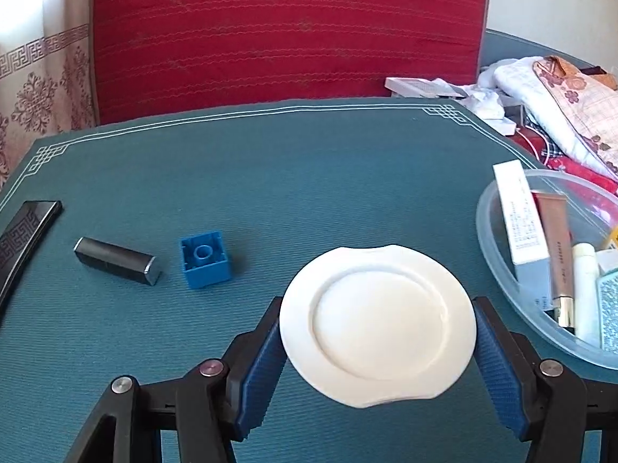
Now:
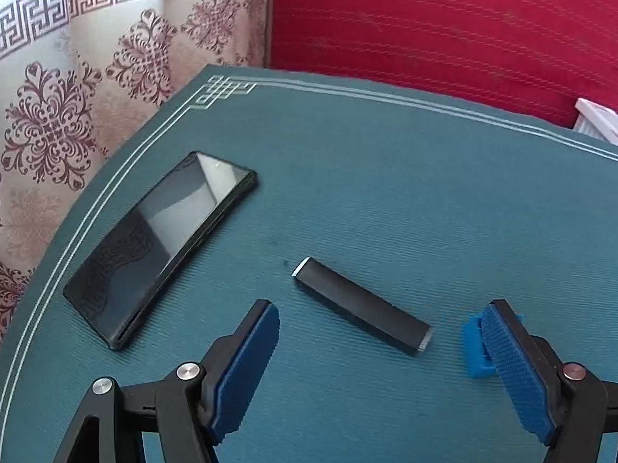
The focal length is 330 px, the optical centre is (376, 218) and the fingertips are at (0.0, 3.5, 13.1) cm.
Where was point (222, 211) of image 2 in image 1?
[39, 232]
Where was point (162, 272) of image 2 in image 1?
[6, 283]
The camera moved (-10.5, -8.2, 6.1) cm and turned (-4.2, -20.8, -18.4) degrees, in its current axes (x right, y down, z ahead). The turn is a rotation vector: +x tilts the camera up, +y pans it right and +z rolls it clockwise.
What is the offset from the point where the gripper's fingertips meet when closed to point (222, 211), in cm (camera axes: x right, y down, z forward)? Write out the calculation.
In image 1: (39, 232)
Lens distortion: too large to triangulate
Estimated depth ≈ 20.7 cm
Right of the camera ≈ -10.5 cm
Down from the camera ≈ -0.5 cm
From the fingertips = (right, down, depth) − fingertips = (-10.5, -0.5, 20.7) − (0.0, 3.5, 13.1) = (-10.5, -4.0, 7.6) cm
Would the fingertips close on that exact spot? no
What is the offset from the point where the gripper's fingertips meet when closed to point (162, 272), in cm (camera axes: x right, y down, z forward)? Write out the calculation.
In image 1: (6, 283)
Lens distortion: too large to triangulate
Estimated depth ≈ 16.8 cm
Right of the camera ≈ -13.0 cm
Down from the camera ≈ 3.3 cm
From the fingertips = (right, down, depth) − fingertips = (-13.0, 3.3, 16.8) − (0.0, 3.5, 13.1) = (-13.0, -0.2, 3.7) cm
Would the fingertips close on that exact spot? no
